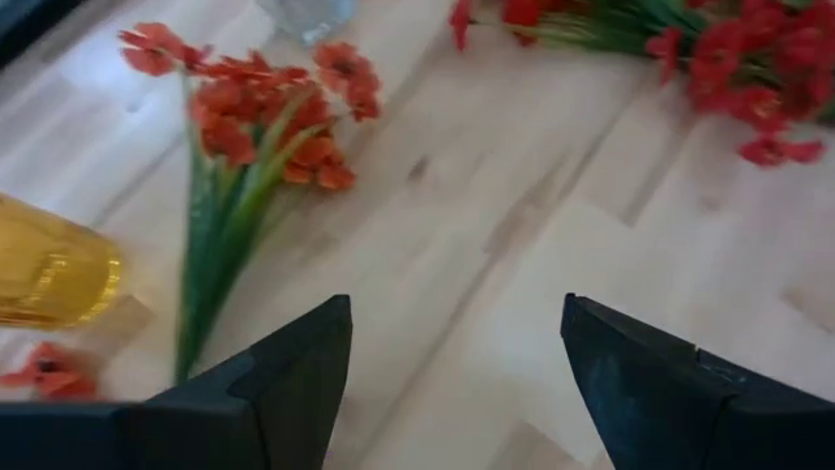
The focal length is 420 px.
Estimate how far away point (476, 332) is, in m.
0.238
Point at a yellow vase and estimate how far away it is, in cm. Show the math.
Position in the image: (59, 259)
Edges: (60, 218), (60, 328)
Size in the image = 328 − 218 = 110 px
Physical size ≈ 6.0 cm
Depth = focal length × physical size / size in the image = 420 × 6.0 / 110 = 22.9 cm
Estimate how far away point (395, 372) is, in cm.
23.2
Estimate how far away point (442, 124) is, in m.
0.277
